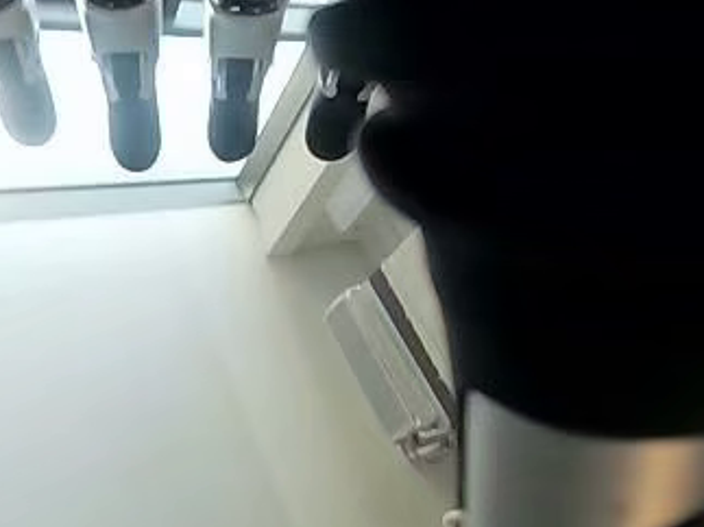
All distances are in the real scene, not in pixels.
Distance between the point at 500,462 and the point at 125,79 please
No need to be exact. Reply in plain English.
The 3D distance between the point at 500,462 and the point at 125,79 comes to 12 centimetres.
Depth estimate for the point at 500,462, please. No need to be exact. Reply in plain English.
In this image, the depth of the point at 500,462 is roughly 7 centimetres.
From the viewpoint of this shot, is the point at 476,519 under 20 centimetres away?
Yep
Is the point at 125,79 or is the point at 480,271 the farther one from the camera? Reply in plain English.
Between the point at 125,79 and the point at 480,271, the more distant from the lens is the point at 125,79.
